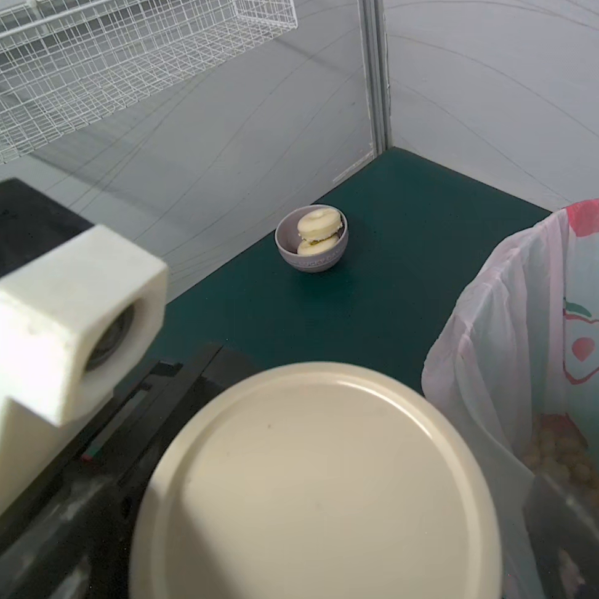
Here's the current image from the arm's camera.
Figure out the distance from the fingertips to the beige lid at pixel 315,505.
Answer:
roughly 0.5 cm
